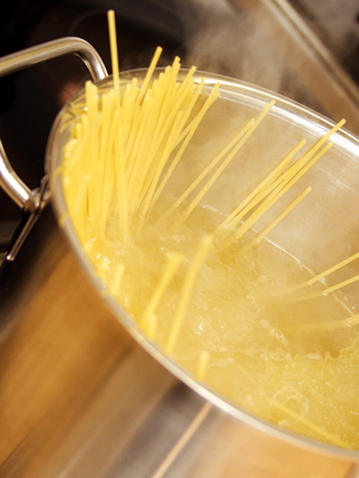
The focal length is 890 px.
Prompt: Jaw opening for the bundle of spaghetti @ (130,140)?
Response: about 73 mm

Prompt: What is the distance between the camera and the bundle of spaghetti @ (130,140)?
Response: about 567 mm

